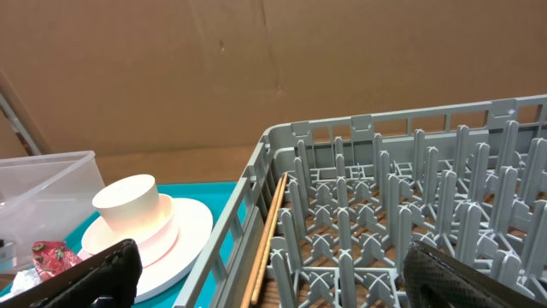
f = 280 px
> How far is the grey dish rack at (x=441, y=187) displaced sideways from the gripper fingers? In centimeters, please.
Around 17.5 cm right.
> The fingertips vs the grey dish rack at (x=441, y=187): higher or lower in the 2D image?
The fingertips are lower in the 2D image.
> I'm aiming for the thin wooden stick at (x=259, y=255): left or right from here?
Confirmed: left.
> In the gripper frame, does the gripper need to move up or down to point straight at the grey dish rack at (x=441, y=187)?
It's down.
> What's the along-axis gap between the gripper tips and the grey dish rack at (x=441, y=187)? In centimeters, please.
That'd be 17.4 cm.
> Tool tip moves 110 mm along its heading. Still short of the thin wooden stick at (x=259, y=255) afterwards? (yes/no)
Yes
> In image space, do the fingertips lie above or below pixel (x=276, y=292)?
The fingertips appear above pixel (x=276, y=292) in the picture.
